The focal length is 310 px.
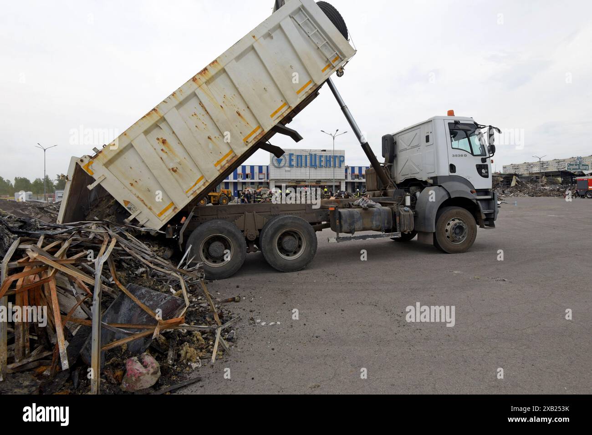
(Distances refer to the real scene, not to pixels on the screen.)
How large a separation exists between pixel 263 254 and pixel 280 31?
13.5 feet

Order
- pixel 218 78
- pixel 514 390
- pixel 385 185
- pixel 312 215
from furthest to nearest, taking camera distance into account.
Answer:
pixel 385 185
pixel 312 215
pixel 218 78
pixel 514 390

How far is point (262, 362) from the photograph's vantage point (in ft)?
10.0

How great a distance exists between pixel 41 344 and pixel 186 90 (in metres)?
4.11

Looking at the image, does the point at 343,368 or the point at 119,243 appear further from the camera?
the point at 119,243

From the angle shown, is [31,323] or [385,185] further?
[385,185]

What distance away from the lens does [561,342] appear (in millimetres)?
3266

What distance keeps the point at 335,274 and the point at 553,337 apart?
11.4ft

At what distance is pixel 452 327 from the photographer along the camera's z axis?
3.68 meters

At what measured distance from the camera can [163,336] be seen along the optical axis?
3166 mm

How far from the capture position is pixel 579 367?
280cm

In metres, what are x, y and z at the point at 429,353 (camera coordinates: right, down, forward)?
(1.33, 1.36, 3.11)

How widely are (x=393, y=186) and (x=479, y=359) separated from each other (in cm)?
592

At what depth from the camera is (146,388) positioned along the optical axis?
8.45 ft

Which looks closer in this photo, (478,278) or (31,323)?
(31,323)

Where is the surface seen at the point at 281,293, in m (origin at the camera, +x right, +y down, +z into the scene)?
(-0.24, 1.25, 5.12)

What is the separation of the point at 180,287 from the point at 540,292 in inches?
215

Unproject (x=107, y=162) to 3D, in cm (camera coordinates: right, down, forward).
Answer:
(-305, -90, 505)

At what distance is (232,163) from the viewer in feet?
18.8

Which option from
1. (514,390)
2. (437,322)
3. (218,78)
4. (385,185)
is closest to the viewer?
(514,390)

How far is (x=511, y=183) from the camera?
5131cm

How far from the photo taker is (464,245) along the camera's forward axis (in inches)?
305

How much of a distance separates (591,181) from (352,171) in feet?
91.3
